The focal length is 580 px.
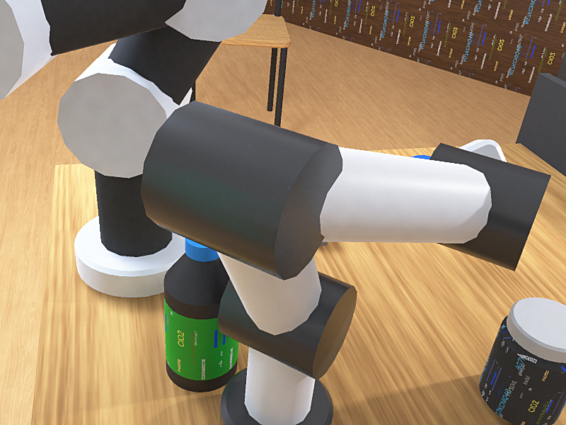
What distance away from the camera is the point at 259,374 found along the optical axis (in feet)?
1.368

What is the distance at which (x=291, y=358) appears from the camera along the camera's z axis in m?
0.380

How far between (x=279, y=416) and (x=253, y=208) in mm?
237

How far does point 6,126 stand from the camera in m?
2.497

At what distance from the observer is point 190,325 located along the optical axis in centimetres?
46.3

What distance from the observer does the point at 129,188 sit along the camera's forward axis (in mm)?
556

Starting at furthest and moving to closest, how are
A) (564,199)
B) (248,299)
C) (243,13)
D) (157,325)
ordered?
(564,199) → (157,325) → (243,13) → (248,299)

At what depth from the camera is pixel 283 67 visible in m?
2.389

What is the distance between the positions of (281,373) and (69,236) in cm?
37.4

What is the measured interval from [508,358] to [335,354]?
0.528 ft

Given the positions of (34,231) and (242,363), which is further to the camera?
(34,231)

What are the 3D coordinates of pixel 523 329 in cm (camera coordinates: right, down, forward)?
(19.2, 9.4, 46.6)

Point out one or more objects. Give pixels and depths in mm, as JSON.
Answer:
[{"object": "bottle", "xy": [197, 321], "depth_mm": 460}]

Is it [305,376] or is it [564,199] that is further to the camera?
[564,199]

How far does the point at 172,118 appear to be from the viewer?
275mm

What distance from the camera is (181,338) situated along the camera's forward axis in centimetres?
47.5

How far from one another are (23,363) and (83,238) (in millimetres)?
966

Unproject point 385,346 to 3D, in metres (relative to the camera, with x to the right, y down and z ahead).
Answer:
(0.100, 0.131, 0.571)
